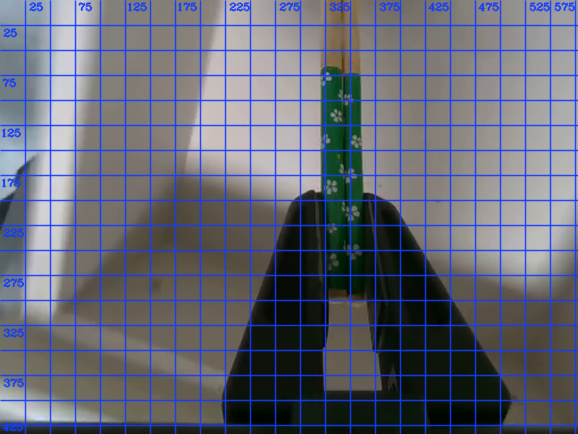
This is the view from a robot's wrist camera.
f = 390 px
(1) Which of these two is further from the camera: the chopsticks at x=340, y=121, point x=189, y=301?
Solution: point x=189, y=301
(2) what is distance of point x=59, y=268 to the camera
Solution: approx. 21.1 centimetres
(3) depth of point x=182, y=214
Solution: approx. 33.2 centimetres
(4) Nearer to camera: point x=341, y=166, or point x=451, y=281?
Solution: point x=341, y=166
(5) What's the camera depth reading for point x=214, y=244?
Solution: approx. 33.4 centimetres
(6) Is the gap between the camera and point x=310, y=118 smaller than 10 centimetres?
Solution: no
